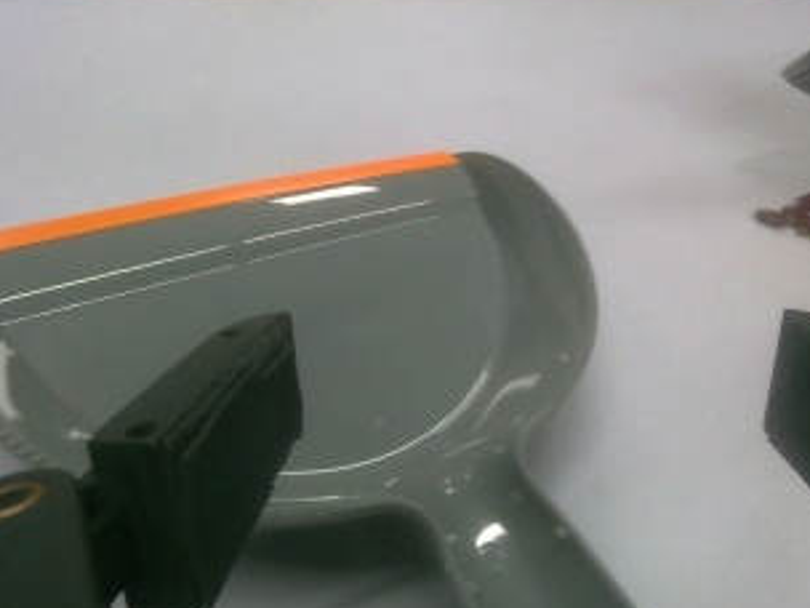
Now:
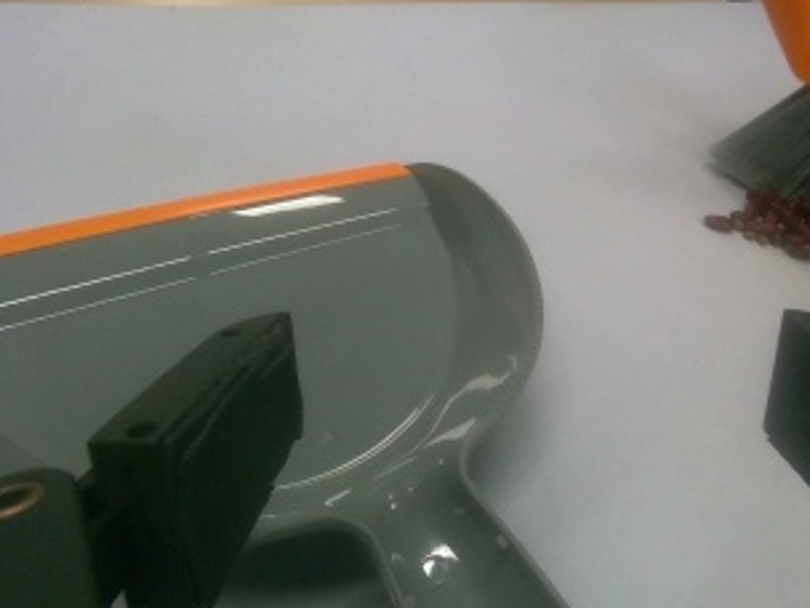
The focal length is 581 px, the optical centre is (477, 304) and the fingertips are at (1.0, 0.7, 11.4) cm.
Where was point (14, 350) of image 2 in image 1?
[75, 329]
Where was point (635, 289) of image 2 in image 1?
[685, 284]
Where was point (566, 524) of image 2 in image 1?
[617, 517]
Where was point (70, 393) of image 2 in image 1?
[127, 372]
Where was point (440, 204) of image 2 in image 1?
[488, 193]
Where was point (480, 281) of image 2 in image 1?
[530, 272]
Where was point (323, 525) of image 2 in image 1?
[381, 508]
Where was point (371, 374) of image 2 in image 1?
[419, 362]
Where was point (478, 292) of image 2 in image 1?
[527, 282]
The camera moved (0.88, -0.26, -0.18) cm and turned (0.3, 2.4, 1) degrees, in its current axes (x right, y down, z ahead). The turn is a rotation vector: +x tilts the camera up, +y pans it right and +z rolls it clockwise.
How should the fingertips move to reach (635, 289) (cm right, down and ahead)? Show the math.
Match in image 1: (685, 284)
Lens distortion: small
With the camera's turn undone = (685, 284) rotated by (-0.3, -2.4, -1) degrees = (658, 284)
Disparity in x = 658 - 635 = 23 px
Pixels from centre = 658 - 477 = 181 px
Depth = (focal length · move right - pixels from centre · move ahead) / disparity = (581 · 0.88 - 181 · (-0.18)) / 23 = (511.28 - (-32.58)) / 23 = 543.86 / 23 = 23.6 cm
Right of the camera = (x - centre x) · depth / focal length = (635 - 477) · 23.6 / 581 = 6.4 cm
Down from the camera = (y - centre y) · depth / focal length = (289 - 304) · 23.6 / 581 = -0.6 cm
From the fingertips = (right, down, depth) - fingertips = (6.4, -0.6, 23.6) - (1.0, 0.7, 11.4) = (5.4, -1.3, 12.2) cm
Would closing now pinch that exact spot? no
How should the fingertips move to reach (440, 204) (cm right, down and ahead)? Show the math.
Match in image 1: (488, 193)
Lens distortion: small
With the camera's turn undone = (488, 193) rotated by (-0.3, -2.4, -1) degrees = (462, 196)
Disparity in x = 462 - 440 = 22 px
Pixels from centre = 462 - 477 = -15 px
Depth = (focal length · move right - pixels from centre · move ahead) / disparity = (581 · 0.88 - (-15) · (-0.18)) / 22 = (511.28 - 2.7) / 22 = 508.58 / 22 = 23.1 cm
Right of the camera = (x - centre x) · depth / focal length = (440 - 477) · 23.1 / 581 = -1.5 cm
Down from the camera = (y - centre y) · depth / focal length = (204 - 304) · 23.1 / 581 = -4.0 cm
From the fingertips = (right, down, depth) - fingertips = (-1.5, -4.0, 23.1) - (1.0, 0.7, 11.4) = (-2.5, -4.7, 11.7) cm
Would closing now pinch that exact spot? no
